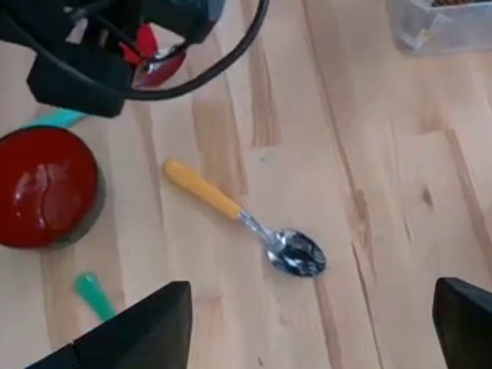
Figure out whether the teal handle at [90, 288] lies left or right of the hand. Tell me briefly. Left, that's it.
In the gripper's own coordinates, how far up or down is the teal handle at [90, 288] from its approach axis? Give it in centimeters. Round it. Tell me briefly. The gripper should go 16 centimetres down.
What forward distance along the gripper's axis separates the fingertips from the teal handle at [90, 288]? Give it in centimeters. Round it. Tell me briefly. 30 centimetres.
